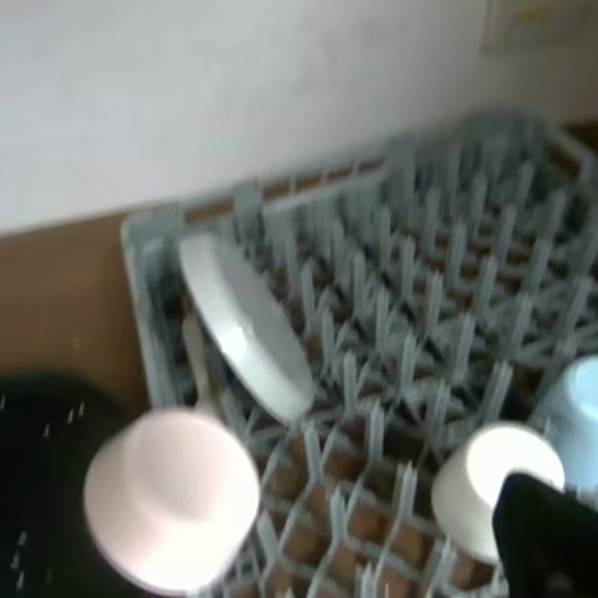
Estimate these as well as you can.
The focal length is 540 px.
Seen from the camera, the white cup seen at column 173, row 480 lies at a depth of 327 mm.
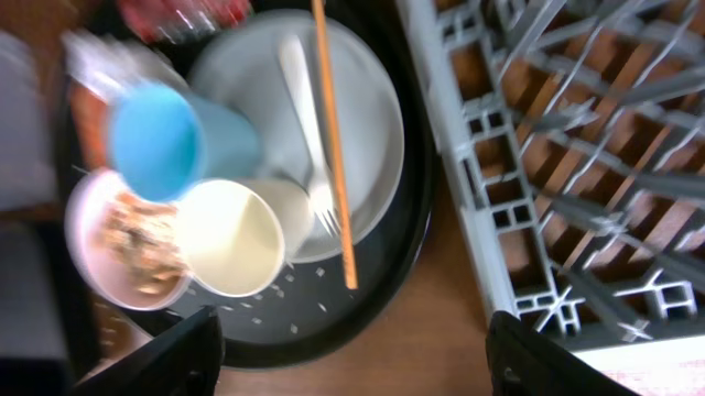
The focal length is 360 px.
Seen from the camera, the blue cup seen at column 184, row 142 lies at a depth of 257 mm.
